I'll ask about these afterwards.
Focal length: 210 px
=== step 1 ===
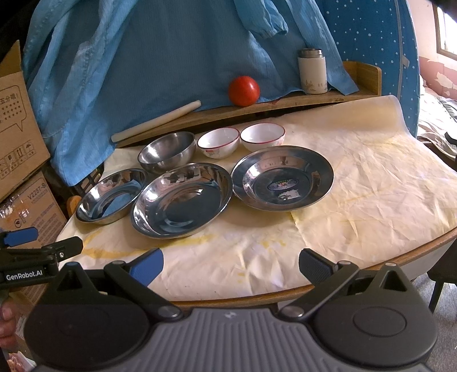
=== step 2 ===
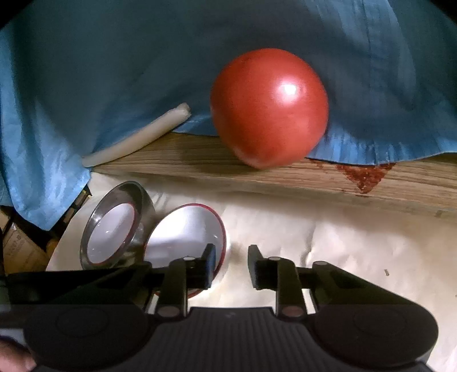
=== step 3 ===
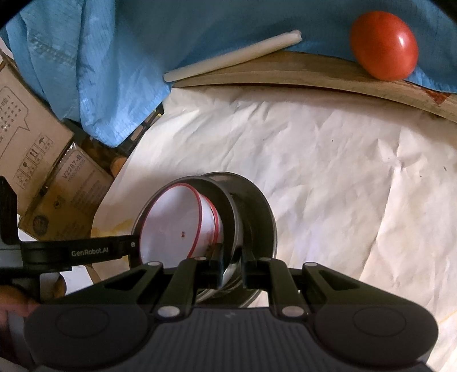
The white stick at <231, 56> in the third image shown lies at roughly 24.3 cm from the camera.
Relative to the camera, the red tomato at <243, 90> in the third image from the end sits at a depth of 40.4 cm.
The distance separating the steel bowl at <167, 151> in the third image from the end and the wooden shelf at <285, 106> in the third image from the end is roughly 27.5 cm.
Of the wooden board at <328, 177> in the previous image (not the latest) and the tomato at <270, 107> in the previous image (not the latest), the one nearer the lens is the tomato.
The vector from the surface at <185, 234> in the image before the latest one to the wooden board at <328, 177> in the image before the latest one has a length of 12.3 cm.
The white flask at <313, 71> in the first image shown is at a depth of 39.3 cm.
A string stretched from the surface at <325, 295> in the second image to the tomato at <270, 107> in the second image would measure 8.2 cm.
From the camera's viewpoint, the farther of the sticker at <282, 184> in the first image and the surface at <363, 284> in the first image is the sticker at <282, 184> in the first image.
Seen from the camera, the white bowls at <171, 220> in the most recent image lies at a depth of 17.2 cm.
